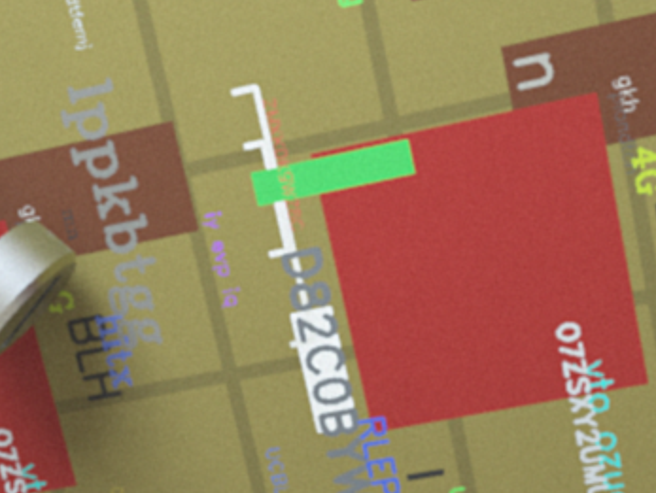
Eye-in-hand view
Q1. Depth to the spot at pixel [169, 121], please. No need to be exact. Don't use digits.
A1. twenty-three centimetres

Q2. distance camera the spot at pixel [176, 95]
No need to be exact. Don't use digits.
A2. twenty-three centimetres

Q3. Please tell me the depth of the spot at pixel [259, 399] as seen from the camera. No need to be exact. Don't use digits.
A3. twenty-four centimetres

Q4. How far does the camera sit from the spot at pixel [522, 303]? No need to be exact. Don't use digits.
A4. twenty-three centimetres

Q5. Is the spot at pixel [639, 208] nearer than 10 centimetres to the camera or not? Return a boolean.
A5. false

Q6. Give the depth of the spot at pixel [564, 388] relative to the camera. No need to be exact. Don't use digits.
A6. twenty-three centimetres

